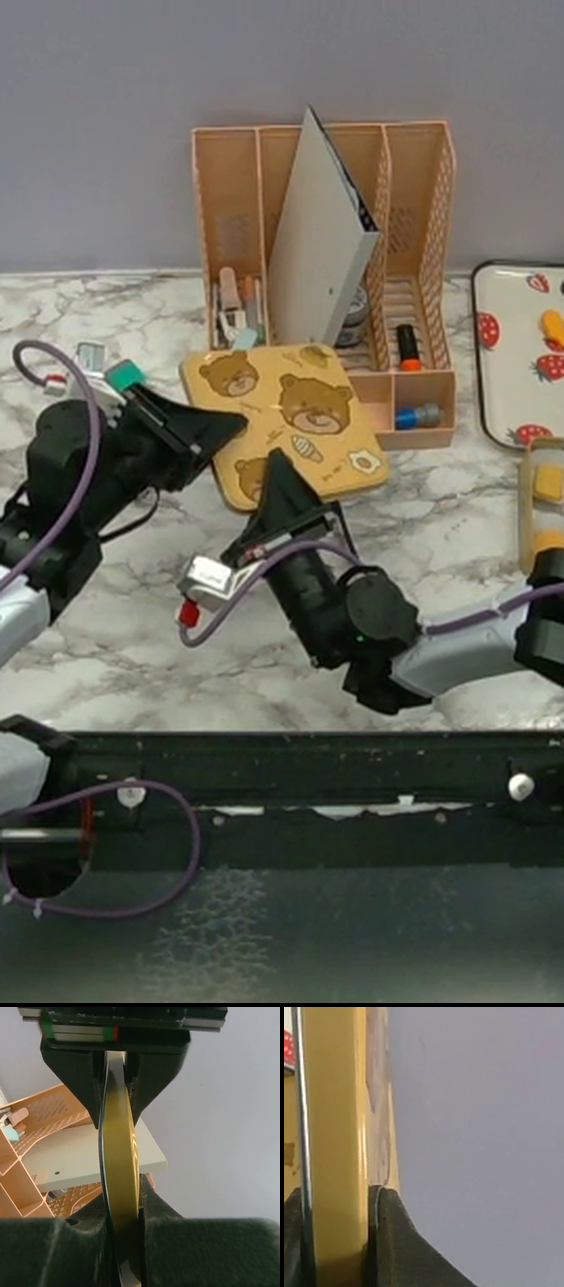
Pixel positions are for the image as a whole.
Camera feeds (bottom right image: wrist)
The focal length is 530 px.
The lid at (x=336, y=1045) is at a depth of 4 inches.
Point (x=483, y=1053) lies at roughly 33 inches from the camera.
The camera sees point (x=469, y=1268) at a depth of 33 inches.
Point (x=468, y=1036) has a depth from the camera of 33 inches.
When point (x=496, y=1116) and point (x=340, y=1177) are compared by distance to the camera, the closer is point (x=340, y=1177).
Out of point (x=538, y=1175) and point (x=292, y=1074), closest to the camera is point (x=292, y=1074).
